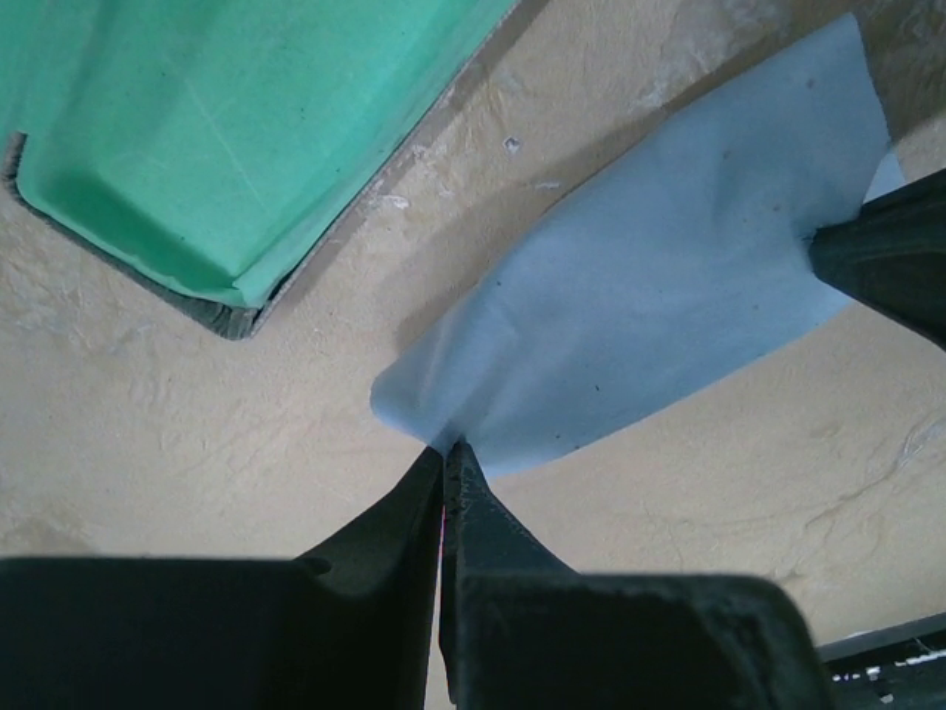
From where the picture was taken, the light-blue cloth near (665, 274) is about 13.5 cm away.
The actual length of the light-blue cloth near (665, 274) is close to 12.7 cm.
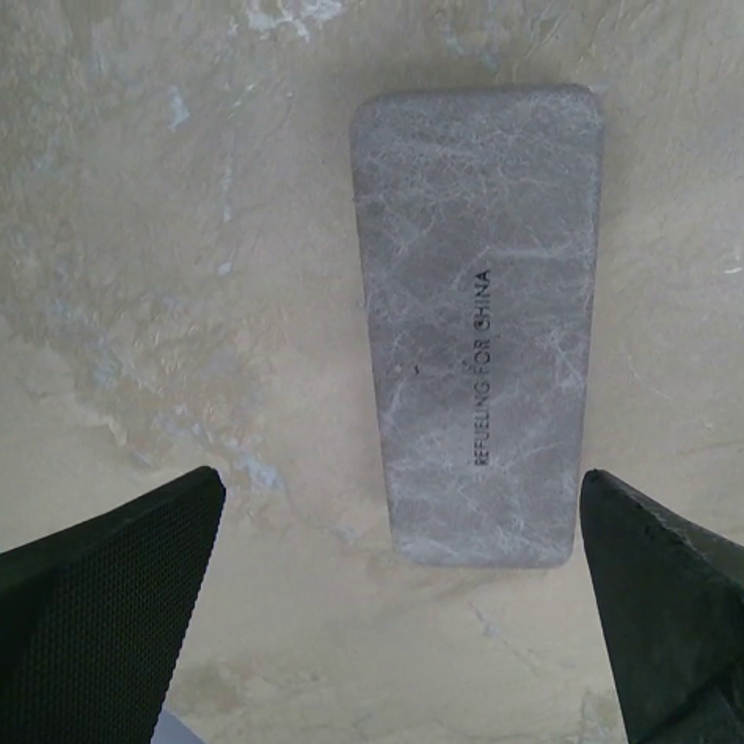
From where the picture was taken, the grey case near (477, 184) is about 16.0 cm away.
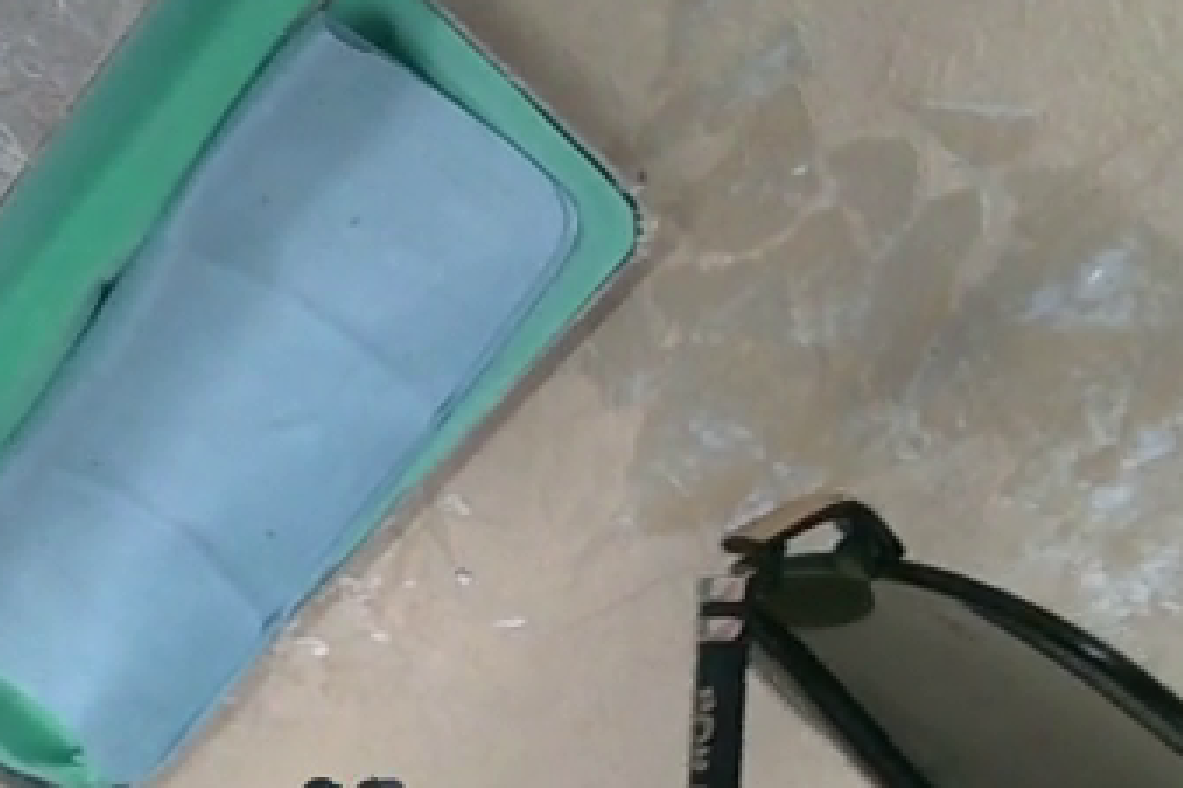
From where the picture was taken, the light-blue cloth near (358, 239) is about 24.0 cm away.
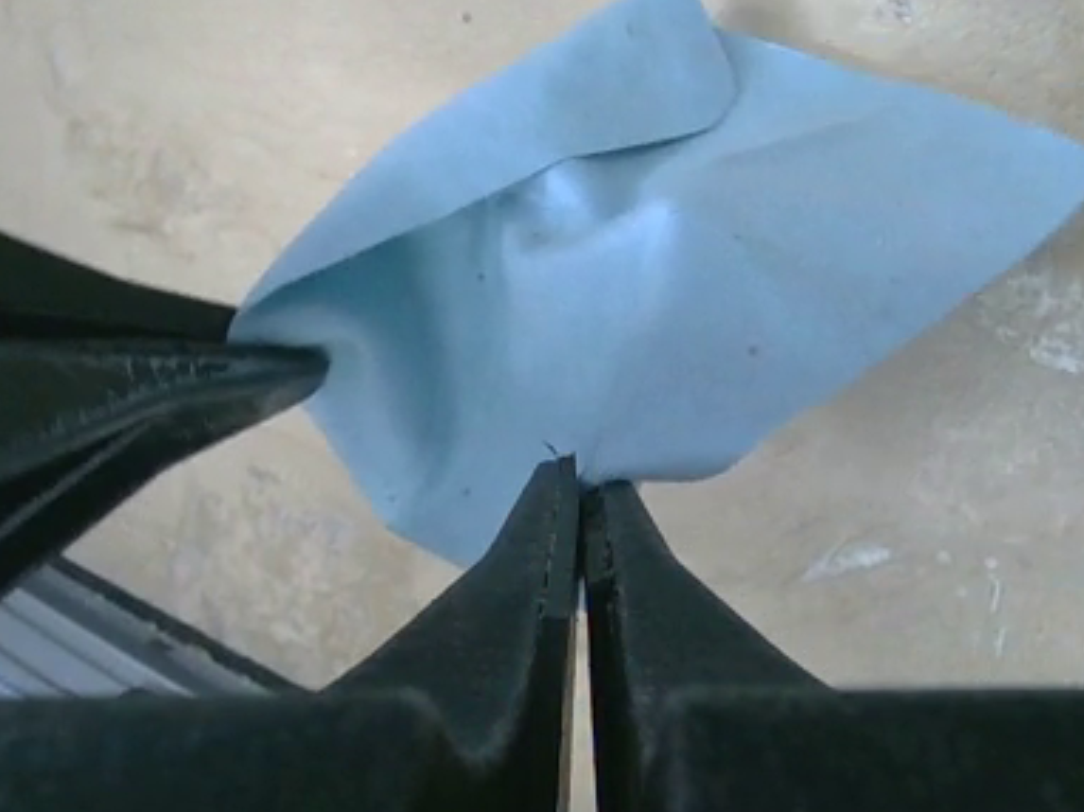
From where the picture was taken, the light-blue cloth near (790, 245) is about 16.6 cm away.
